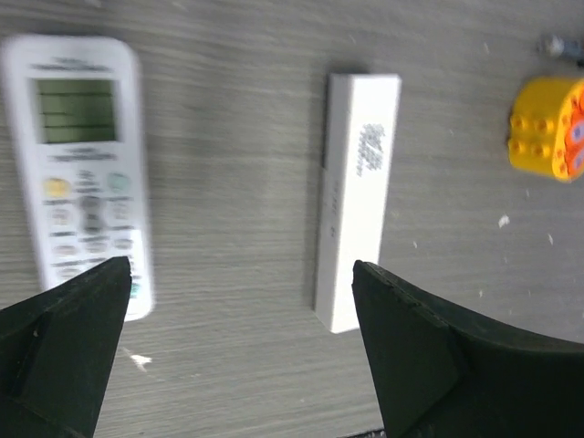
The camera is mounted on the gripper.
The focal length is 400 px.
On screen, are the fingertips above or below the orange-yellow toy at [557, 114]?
In the image, the fingertips are below the orange-yellow toy at [557, 114].
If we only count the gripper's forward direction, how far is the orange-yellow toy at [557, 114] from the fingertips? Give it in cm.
Still 11.9 cm.
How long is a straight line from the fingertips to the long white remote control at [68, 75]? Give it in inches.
4.0 in.
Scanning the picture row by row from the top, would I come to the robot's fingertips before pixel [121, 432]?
Yes.
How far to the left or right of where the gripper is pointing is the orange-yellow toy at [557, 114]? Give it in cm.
Probably 19.3 cm to the right.
